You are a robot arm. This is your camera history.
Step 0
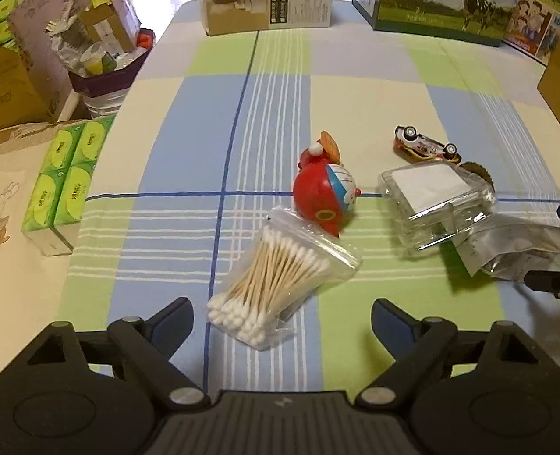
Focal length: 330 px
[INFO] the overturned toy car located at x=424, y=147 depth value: 0.266 m
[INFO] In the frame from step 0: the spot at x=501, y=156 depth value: 0.302 m
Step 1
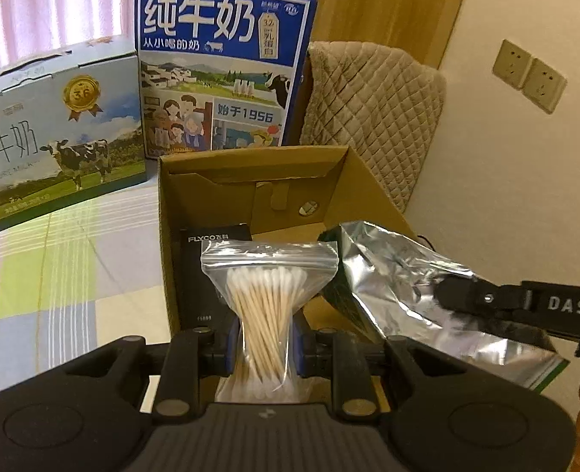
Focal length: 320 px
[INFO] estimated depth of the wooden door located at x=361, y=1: 0.469 m
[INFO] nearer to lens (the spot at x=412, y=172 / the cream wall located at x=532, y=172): the cream wall located at x=532, y=172
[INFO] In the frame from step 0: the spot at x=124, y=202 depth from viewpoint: 0.261 m
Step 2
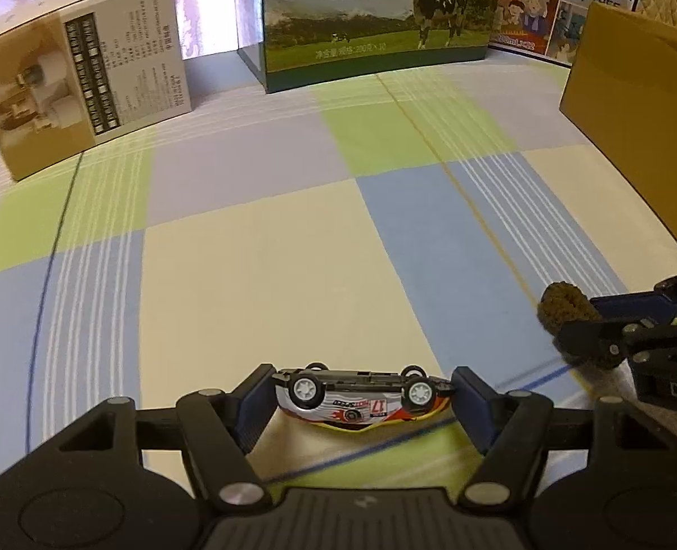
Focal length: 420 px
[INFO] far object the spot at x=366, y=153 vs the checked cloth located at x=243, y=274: the spot at x=366, y=153
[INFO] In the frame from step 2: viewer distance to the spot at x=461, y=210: 0.275 m
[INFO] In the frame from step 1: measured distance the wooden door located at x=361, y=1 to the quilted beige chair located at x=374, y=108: 0.223 m
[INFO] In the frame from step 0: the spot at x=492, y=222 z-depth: 0.211 m
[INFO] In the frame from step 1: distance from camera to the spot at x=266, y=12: 0.312 m
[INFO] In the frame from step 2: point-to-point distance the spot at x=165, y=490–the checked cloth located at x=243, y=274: 0.182 m
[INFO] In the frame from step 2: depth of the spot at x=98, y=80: 0.278 m
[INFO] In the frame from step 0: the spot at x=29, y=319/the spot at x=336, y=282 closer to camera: the spot at x=336, y=282
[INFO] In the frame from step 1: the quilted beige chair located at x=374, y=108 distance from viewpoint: 0.600 m
